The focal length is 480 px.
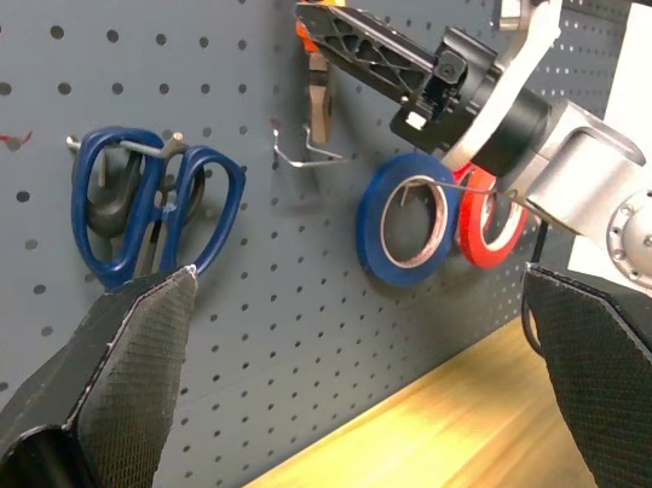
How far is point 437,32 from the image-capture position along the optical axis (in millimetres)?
373

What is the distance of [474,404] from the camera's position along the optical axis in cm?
48.1

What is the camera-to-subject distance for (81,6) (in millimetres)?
213

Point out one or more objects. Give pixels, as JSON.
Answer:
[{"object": "bare wire hook", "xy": [298, 164]}]

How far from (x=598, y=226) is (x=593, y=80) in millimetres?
422

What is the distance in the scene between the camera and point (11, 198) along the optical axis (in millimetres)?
218

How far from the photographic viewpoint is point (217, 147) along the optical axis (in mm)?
278

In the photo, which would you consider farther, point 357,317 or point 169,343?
point 357,317

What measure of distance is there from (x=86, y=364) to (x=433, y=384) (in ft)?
1.588

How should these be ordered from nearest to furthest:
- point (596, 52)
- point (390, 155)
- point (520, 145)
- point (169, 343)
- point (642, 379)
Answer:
1. point (642, 379)
2. point (169, 343)
3. point (520, 145)
4. point (390, 155)
5. point (596, 52)

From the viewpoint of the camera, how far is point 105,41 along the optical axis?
0.224 meters

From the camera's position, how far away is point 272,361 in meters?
0.366

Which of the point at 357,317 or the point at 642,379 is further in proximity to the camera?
the point at 357,317

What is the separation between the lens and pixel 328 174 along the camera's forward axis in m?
0.341

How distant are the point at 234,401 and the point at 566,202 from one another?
25.9cm

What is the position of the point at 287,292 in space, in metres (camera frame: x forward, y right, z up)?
(0.352, -0.029, -0.036)

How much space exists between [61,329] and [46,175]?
0.275 feet

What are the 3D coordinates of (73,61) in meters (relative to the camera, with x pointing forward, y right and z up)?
(0.217, -0.118, 0.086)
